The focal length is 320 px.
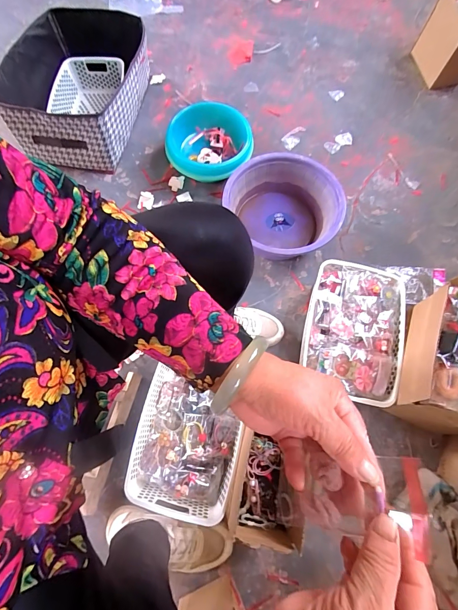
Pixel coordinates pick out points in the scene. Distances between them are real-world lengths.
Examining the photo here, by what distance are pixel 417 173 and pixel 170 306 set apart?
0.988 meters

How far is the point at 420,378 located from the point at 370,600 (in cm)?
48.4

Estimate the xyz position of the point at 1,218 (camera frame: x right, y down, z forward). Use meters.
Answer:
(-0.158, -0.060, 0.208)

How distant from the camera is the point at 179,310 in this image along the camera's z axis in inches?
10.41

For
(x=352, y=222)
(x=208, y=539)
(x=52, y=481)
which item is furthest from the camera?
(x=352, y=222)

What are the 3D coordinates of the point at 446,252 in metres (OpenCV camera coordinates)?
(0.569, -0.140, 0.896)

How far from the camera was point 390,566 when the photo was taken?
0.208m

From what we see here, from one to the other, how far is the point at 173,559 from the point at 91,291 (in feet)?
1.875

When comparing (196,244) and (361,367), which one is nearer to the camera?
(196,244)

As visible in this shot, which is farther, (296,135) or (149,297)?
(296,135)

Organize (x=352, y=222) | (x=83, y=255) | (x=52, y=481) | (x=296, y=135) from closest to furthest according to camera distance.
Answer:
(x=52, y=481) → (x=83, y=255) → (x=352, y=222) → (x=296, y=135)

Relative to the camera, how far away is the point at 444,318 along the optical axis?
61.9cm

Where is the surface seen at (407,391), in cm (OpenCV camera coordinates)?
(32.2, 15.8, 62.2)

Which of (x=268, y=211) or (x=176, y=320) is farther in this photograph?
(x=268, y=211)

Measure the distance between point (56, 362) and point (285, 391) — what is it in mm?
176

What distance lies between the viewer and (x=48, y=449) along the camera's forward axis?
235 millimetres

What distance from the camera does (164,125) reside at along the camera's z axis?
996 millimetres

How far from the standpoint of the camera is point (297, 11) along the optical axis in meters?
1.185

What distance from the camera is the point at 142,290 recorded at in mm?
268

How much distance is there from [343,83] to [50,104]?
95.3 cm

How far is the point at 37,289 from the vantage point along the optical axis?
24.1 centimetres

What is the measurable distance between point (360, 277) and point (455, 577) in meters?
0.574

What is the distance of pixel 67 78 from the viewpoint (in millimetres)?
1007
